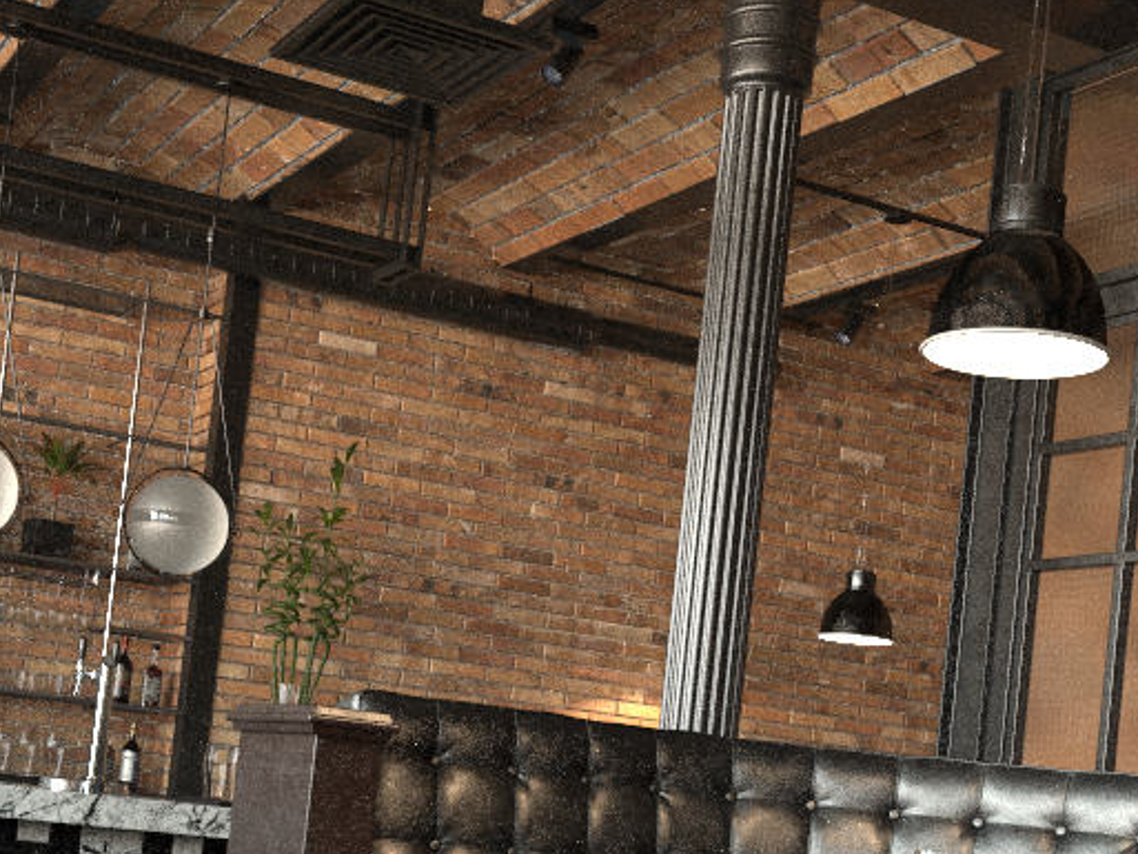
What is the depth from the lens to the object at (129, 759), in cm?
855.4
